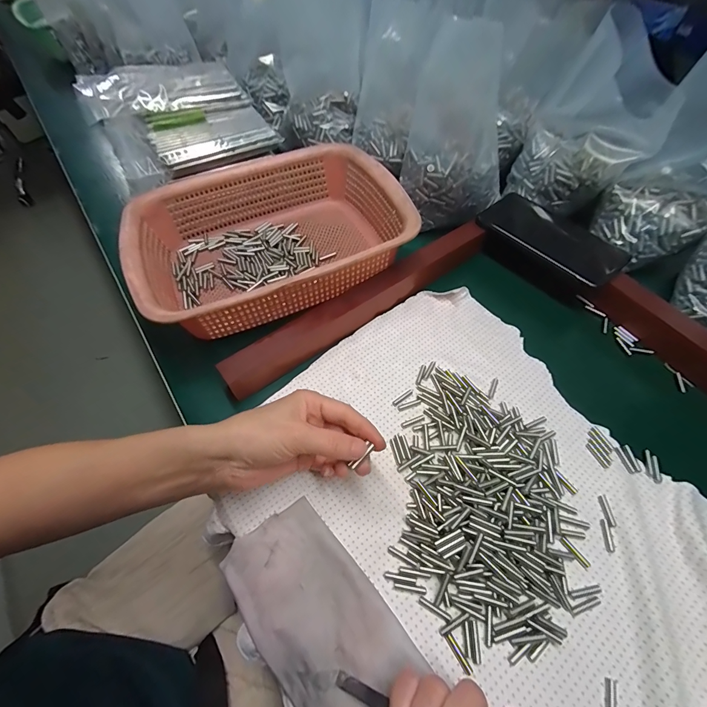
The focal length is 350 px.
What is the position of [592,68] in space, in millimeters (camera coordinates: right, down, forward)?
(262, -313, 382)

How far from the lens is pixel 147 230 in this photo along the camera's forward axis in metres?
0.406

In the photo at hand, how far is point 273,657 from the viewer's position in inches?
9.08

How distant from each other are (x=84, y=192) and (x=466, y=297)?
600 mm

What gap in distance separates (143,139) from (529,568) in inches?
22.97

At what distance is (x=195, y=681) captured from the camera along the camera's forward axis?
1.082 ft

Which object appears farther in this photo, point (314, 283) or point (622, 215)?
point (622, 215)

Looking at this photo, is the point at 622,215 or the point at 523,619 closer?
the point at 523,619

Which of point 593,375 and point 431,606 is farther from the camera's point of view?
point 593,375

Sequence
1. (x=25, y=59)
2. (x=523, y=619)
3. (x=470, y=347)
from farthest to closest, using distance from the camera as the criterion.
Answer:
(x=25, y=59), (x=470, y=347), (x=523, y=619)

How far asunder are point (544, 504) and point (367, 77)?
53.7cm

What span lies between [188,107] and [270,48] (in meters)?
0.201

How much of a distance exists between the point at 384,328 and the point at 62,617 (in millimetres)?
436

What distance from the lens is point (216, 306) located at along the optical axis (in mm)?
307

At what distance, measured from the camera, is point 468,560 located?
25.2 centimetres

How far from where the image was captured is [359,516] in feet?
0.918

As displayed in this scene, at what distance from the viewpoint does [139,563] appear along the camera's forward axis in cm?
36.9

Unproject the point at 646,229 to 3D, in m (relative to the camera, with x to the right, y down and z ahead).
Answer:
(0.325, -0.137, 0.386)

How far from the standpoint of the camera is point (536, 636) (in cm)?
22.8

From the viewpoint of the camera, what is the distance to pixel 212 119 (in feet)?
1.481

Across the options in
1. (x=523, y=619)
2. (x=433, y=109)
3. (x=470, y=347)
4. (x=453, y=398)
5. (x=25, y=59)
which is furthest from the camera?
(x=25, y=59)

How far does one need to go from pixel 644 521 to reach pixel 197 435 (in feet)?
1.128

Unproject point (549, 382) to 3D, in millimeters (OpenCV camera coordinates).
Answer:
(196, 29, 349)
